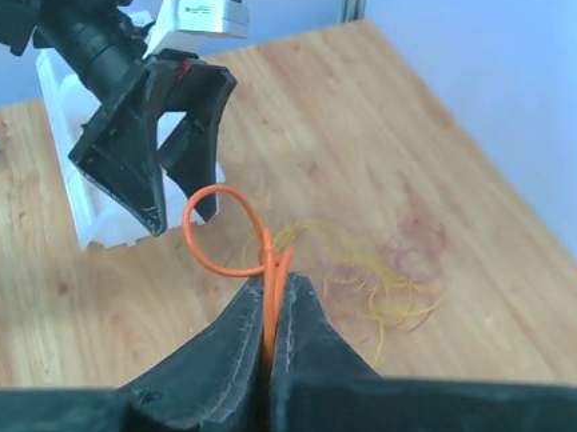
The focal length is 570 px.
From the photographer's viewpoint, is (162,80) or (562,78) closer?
(162,80)

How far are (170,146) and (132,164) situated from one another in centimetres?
8.2

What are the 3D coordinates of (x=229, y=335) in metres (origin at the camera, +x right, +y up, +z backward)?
(-0.010, -0.021, -0.101)

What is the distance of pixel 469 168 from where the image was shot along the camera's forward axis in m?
0.797

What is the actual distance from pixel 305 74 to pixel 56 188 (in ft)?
1.349

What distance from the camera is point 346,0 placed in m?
1.009

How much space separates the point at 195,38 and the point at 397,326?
1.292 ft

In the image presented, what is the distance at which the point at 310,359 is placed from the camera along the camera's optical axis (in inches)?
3.50

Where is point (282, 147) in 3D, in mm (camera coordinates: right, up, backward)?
(-8, 97, -814)

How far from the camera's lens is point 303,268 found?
2.269ft

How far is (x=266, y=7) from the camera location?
96.0 cm

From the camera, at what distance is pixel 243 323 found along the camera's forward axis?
10.7cm

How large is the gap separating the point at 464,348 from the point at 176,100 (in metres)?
0.410

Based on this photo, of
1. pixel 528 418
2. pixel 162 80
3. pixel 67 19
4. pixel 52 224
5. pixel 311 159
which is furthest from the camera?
pixel 311 159

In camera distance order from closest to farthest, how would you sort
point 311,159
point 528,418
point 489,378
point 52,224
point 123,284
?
point 528,418 < point 489,378 < point 123,284 < point 52,224 < point 311,159

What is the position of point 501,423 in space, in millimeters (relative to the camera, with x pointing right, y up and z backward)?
(12, -12, -32)

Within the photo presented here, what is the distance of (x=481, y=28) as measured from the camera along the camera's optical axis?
0.743 meters

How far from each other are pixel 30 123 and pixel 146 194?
0.503 m

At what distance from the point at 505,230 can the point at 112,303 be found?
493 millimetres

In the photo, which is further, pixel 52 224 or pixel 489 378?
pixel 52 224

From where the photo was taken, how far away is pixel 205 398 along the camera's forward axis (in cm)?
7.2

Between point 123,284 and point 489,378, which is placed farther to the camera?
point 123,284

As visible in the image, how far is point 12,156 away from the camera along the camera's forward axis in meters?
0.790
